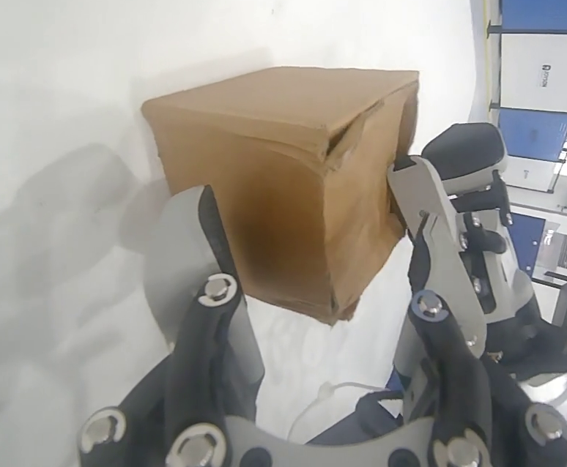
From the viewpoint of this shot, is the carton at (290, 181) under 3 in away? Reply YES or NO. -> NO
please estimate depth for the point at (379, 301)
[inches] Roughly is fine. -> about 18 in
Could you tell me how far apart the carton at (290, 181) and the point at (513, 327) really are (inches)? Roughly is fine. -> about 7 in
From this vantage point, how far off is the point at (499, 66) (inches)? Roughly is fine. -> about 151 in
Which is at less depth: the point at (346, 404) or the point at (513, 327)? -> the point at (513, 327)
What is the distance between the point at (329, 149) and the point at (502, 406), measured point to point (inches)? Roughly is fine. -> about 3 in
